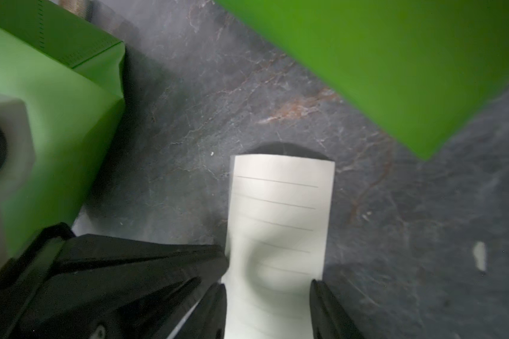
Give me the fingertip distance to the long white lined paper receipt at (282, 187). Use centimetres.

4.9 centimetres

